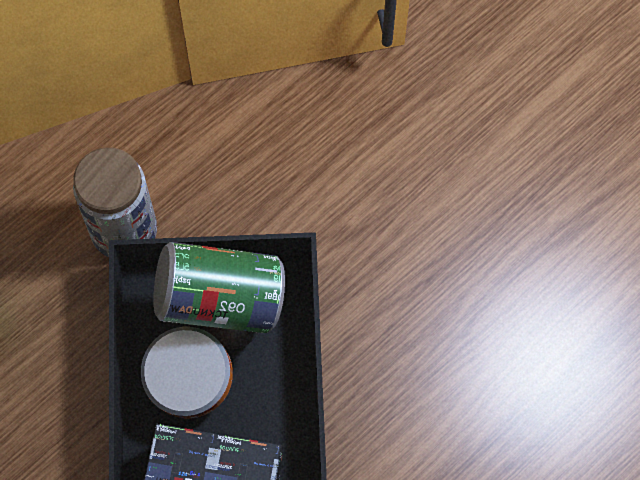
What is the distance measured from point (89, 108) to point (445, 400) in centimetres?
47.4

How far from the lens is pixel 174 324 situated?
161.9cm

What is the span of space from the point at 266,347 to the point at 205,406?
109 millimetres

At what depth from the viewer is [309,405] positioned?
1.592m

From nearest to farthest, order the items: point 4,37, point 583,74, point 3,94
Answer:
point 4,37
point 3,94
point 583,74

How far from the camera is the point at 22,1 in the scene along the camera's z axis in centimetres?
144.0

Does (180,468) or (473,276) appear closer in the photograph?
(180,468)

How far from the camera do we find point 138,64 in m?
1.635

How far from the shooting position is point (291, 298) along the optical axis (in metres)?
1.628

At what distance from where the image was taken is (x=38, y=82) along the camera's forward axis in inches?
62.62

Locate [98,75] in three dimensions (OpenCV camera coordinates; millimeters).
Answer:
(-221, -164, 1624)

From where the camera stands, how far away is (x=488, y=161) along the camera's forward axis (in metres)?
1.680

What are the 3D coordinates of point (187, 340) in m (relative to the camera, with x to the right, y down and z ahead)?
(-0.126, 0.095, 1.544)

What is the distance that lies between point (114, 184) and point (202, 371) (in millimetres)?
195

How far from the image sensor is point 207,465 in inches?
59.02

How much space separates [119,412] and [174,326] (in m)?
0.109
